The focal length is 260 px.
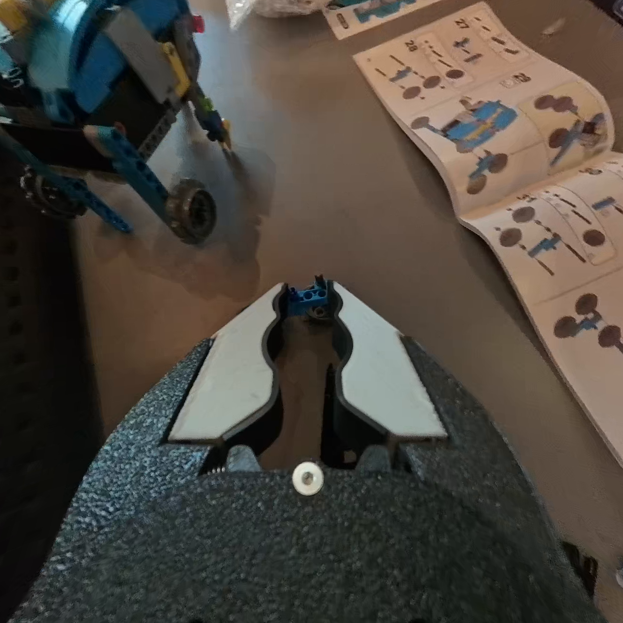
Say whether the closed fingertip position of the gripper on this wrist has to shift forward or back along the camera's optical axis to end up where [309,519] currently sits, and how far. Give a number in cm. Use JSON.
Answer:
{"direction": "back", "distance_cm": 10.6}

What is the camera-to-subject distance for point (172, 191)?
0.151 m

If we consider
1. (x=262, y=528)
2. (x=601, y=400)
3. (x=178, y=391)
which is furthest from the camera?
(x=601, y=400)

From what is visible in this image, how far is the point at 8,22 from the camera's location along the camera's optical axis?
0.369 feet

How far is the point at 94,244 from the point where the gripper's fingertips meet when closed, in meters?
0.196

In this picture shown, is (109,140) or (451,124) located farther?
(451,124)

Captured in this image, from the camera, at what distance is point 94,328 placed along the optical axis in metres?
0.202

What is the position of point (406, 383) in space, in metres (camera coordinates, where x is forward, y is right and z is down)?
(0.076, 0.028, 0.021)

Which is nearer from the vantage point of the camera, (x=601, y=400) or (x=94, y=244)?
(x=601, y=400)

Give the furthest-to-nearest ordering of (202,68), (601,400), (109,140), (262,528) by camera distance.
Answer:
(202,68), (601,400), (109,140), (262,528)

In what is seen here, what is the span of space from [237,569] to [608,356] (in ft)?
0.780

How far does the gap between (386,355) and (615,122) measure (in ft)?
0.967

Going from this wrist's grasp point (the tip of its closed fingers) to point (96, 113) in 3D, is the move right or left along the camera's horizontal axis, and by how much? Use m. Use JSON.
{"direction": "left", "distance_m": 0.107}

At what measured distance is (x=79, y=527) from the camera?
0.048 metres

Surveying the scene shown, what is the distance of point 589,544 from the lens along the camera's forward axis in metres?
0.149

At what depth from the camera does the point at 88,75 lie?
0.124 metres

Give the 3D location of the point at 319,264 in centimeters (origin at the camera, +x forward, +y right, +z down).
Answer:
(20.0, 0.6, -3.6)

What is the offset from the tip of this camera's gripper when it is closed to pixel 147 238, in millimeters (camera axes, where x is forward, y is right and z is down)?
(64, -134, -45)

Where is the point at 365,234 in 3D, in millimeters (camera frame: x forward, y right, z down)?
(203, 42, -59)

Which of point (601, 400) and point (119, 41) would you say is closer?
point (119, 41)

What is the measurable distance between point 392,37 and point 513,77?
11.3cm

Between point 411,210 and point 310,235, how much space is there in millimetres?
81

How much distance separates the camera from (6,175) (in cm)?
21.3

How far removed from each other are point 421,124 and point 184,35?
0.173 m

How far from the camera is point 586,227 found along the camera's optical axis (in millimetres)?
176

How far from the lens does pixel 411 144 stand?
0.216 m

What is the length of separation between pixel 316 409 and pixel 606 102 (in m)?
0.333
